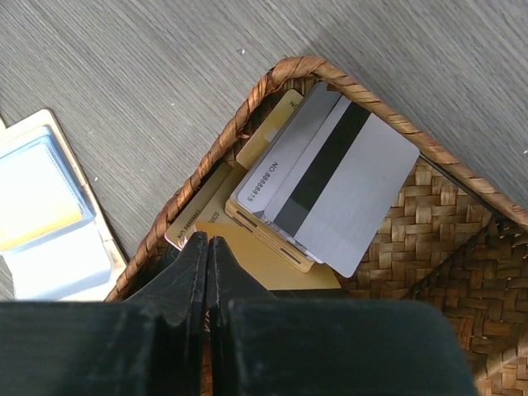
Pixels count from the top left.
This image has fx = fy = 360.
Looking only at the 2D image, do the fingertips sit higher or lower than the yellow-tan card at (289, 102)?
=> Lower
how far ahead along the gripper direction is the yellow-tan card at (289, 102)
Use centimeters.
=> 8.3 centimeters
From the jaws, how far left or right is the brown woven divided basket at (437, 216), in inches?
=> Right by 5.3 inches
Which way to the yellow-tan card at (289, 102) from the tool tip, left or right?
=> Right
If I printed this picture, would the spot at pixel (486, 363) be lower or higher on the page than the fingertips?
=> Lower
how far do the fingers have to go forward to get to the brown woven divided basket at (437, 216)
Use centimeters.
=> 4.4 centimeters
